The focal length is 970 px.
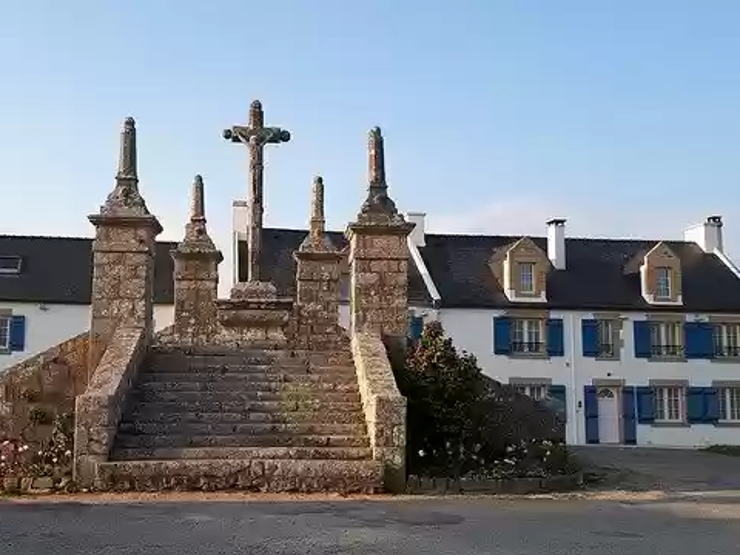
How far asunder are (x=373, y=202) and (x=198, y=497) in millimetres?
5963

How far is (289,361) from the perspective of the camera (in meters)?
15.2

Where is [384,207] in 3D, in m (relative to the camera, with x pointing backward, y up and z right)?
(-15.21, 1.10, 0.23)

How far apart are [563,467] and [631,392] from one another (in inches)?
802

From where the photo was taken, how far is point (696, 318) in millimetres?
34532

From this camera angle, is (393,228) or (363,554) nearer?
(363,554)

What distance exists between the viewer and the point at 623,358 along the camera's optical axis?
3370 cm

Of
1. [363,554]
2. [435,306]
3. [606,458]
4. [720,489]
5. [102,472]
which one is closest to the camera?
[363,554]

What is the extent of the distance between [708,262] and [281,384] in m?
27.2

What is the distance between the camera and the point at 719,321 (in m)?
34.6

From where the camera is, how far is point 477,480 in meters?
12.4

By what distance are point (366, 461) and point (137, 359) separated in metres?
4.24

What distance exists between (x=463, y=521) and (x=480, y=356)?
23.5 meters

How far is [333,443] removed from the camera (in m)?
12.7

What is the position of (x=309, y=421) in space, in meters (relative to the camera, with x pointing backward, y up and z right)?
(-13.25, -1.97, -0.83)

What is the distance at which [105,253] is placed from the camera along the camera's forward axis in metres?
14.7

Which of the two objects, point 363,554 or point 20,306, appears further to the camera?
point 20,306

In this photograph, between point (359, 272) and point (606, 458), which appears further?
point (606, 458)

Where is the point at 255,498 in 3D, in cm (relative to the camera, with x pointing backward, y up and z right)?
(-1094, -251, -130)

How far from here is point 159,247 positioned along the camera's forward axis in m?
37.9

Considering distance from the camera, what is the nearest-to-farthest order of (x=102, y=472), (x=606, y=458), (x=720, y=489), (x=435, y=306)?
(x=102, y=472), (x=720, y=489), (x=606, y=458), (x=435, y=306)

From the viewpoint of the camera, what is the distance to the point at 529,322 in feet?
111

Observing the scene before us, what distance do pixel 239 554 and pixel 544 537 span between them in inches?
111
